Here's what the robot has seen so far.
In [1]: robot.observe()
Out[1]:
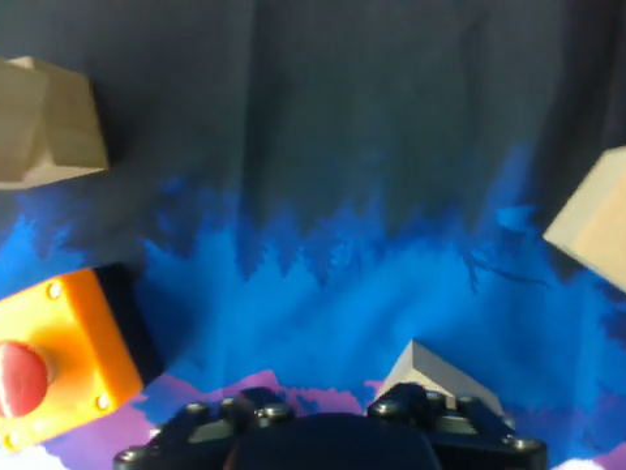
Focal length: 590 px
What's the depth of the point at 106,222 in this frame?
37.8 cm
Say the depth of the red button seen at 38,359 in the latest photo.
30.1 cm
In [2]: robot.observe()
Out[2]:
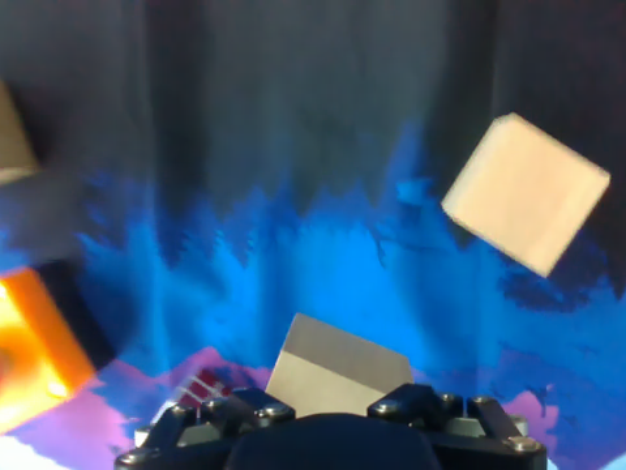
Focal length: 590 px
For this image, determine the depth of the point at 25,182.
42.2 cm
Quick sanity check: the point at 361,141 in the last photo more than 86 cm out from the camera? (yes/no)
no
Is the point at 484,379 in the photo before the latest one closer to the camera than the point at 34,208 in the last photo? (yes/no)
yes
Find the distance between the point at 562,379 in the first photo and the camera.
34.2 cm
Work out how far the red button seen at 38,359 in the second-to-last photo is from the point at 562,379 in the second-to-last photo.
28.6 cm
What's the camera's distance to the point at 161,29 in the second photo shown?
39.4 cm
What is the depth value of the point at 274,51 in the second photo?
38.7 cm
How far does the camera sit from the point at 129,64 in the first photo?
36.8 cm
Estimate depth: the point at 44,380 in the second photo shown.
36.7 cm
